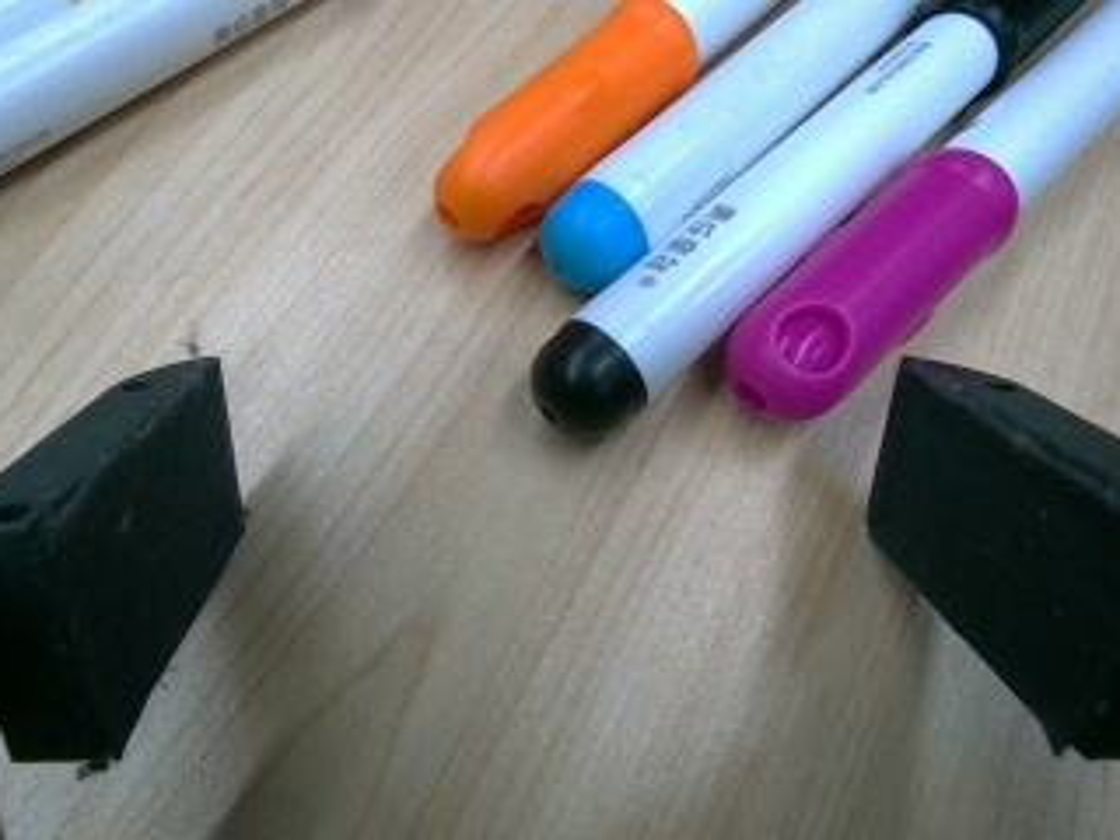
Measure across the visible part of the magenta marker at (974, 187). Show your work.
Actual size ≈ 1.4 cm
Edge pixels: (940, 152), (1013, 228)
Apparent size = √((1013 − 940)² + (228 − 152)²) = 105 px
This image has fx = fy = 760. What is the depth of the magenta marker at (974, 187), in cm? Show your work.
Distance from the camera = focal length × actual size / apparent size = 760 × 1.4 / 105 = 10.1 cm
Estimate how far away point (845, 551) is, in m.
0.098
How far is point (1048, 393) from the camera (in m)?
0.107
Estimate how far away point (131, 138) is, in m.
0.124
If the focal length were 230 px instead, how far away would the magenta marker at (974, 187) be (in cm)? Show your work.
Distance from the camera = focal length × actual size / apparent size = 230 × 1.4 / 105 = 3.1 cm
